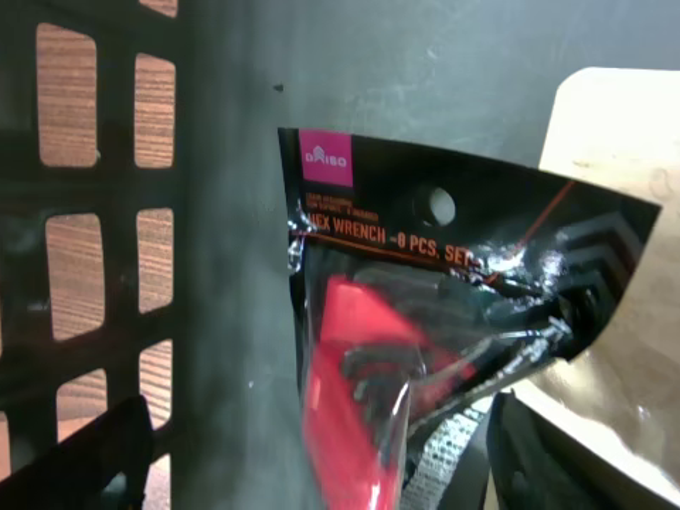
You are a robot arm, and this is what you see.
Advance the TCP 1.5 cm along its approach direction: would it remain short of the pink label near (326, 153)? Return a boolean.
true

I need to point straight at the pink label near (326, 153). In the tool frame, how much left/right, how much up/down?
right by 0.2 cm / up by 4.7 cm

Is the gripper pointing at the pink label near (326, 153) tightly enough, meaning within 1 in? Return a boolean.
false

